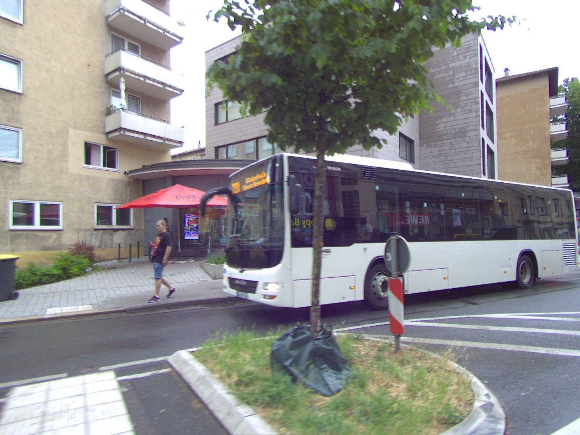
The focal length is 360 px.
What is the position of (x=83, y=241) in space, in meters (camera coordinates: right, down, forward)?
(-9.48, 1.05, 15.85)

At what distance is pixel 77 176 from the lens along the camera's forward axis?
15647 mm

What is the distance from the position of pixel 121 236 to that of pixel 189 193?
627 centimetres

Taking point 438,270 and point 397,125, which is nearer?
point 397,125

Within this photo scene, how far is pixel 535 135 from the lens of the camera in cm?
4039

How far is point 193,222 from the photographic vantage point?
17644mm

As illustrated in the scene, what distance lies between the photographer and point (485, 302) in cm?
946

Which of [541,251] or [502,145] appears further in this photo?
[502,145]

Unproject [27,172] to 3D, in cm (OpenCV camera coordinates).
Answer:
(-1074, -178, 1406)

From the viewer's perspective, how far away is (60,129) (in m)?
15.1

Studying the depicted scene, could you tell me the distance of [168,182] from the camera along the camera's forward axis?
17.0 metres

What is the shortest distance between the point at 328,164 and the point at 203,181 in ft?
46.3

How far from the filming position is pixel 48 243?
1461cm

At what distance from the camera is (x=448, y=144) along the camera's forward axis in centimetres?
2879

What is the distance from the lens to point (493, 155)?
35.9m

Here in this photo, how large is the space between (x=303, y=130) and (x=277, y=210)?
5.46m

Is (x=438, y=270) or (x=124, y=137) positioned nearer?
(x=438, y=270)

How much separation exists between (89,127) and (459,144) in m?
25.6

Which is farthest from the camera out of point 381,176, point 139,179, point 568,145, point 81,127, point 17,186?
point 568,145

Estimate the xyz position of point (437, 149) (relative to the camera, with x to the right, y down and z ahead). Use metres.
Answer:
(11.71, -5.23, 29.25)

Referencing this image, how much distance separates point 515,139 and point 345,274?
43.1 m

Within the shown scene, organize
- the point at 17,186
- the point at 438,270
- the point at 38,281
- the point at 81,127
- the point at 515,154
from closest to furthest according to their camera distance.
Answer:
the point at 438,270
the point at 38,281
the point at 17,186
the point at 81,127
the point at 515,154

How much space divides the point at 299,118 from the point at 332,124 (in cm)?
57
